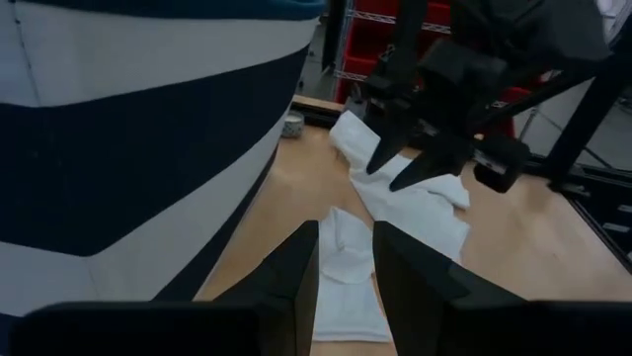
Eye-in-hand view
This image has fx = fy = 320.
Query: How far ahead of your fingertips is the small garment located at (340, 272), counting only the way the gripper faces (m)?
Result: 0.192
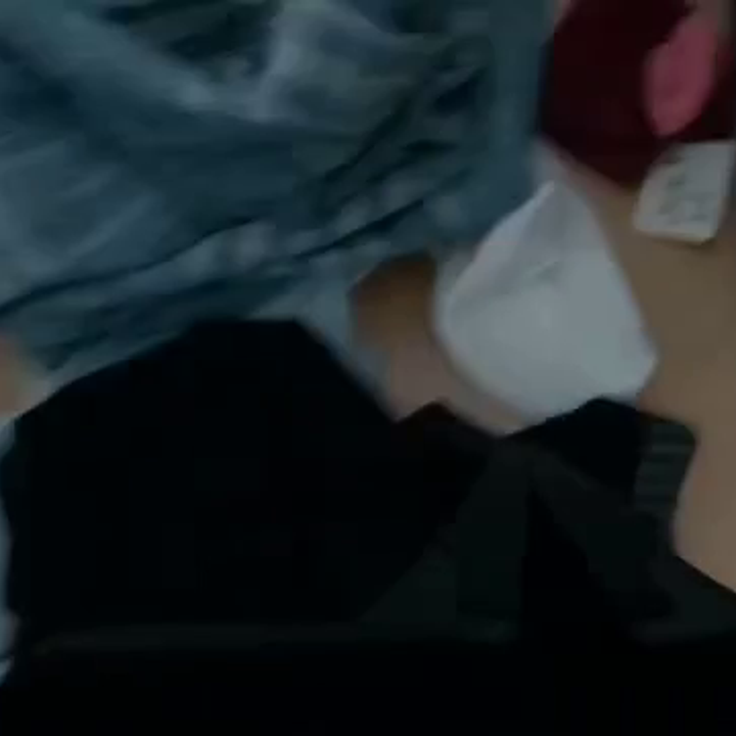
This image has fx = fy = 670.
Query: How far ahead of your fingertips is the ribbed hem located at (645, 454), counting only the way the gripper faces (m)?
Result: 0.125
